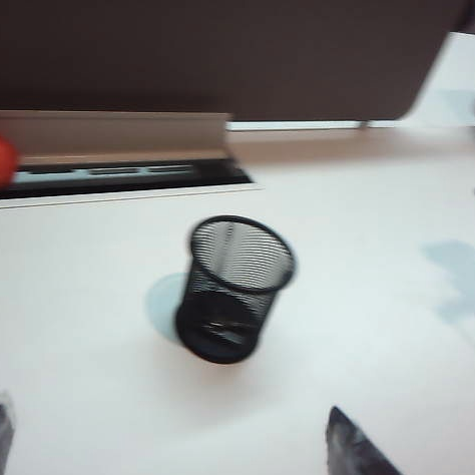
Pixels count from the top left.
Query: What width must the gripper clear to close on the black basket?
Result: About 73 mm.
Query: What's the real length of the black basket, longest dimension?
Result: It's 125 mm long.
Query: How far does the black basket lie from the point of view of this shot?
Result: Roughly 414 mm from the viewpoint.
